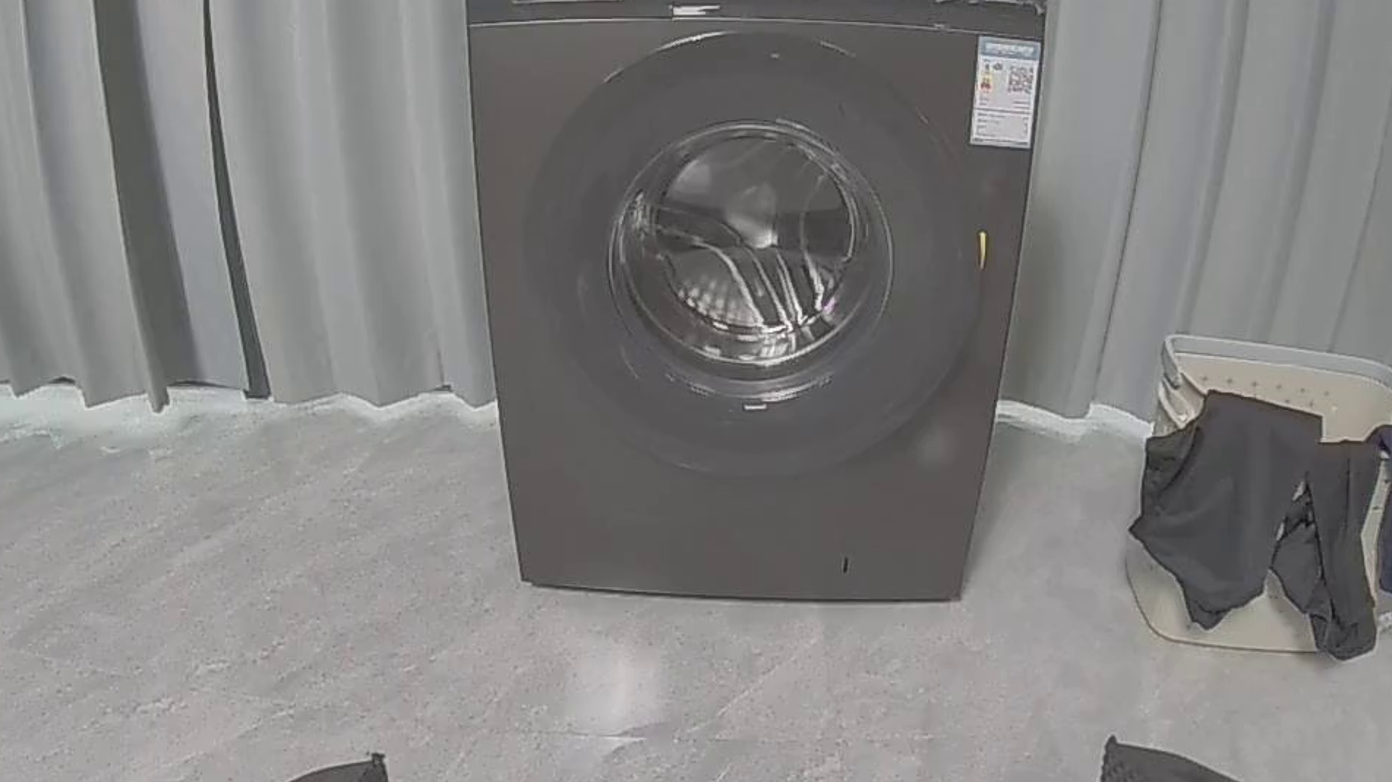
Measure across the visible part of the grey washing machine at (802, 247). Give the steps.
True size ≈ 58.2 cm
Edge pixels: (483, 236), (1018, 255)
Size in pixels = √((1018 − 483)² + (255 − 236)²) = 535 px
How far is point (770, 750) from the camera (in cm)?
77.2
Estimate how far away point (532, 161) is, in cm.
77.1
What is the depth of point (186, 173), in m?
1.26
